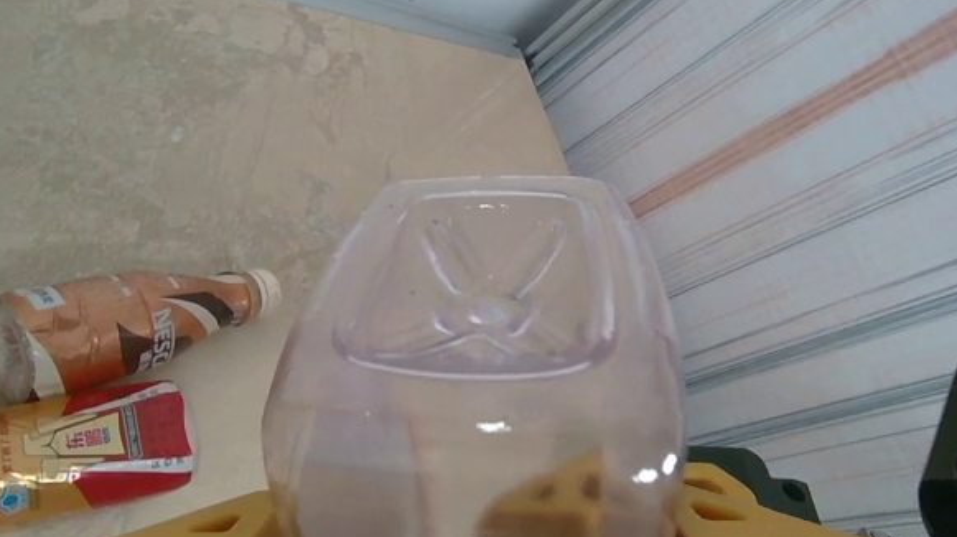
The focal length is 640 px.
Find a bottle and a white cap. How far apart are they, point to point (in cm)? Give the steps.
Bottle: pixel (83, 333), depth ≈ 31.9 cm
White cap: pixel (266, 279), depth ≈ 43.0 cm
Offset across the image ≈ 6.5 cm
Depth offset = 43.0 − 31.9 = 11.1 cm
Straight-line distance = √(offset across the image² + depth offset²) = √(6.5² + 11.1²) = 12.9 cm
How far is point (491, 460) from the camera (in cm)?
6.7
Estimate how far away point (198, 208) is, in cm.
45.4
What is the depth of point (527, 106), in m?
0.800
